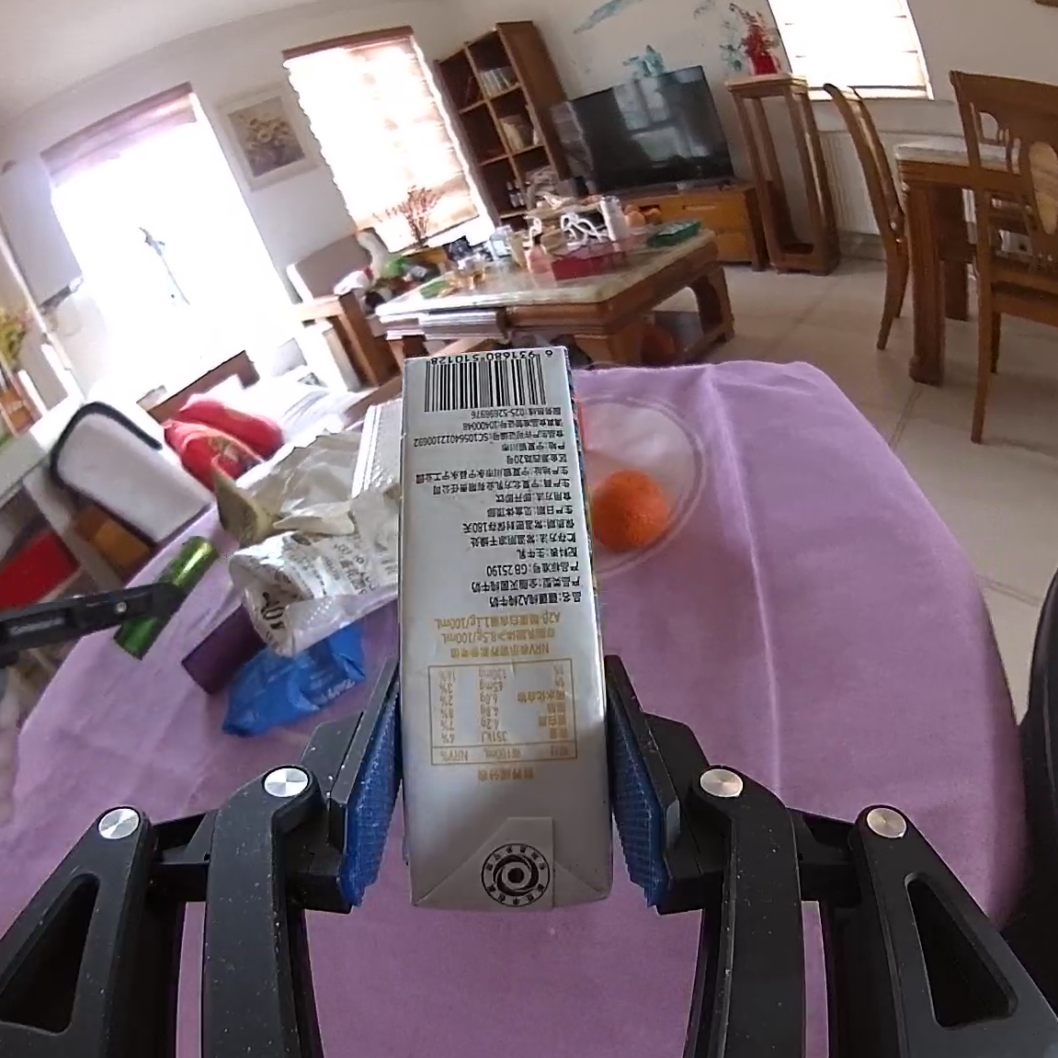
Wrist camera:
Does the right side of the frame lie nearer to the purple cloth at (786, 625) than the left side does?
yes
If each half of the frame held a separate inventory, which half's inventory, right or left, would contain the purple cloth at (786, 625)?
right
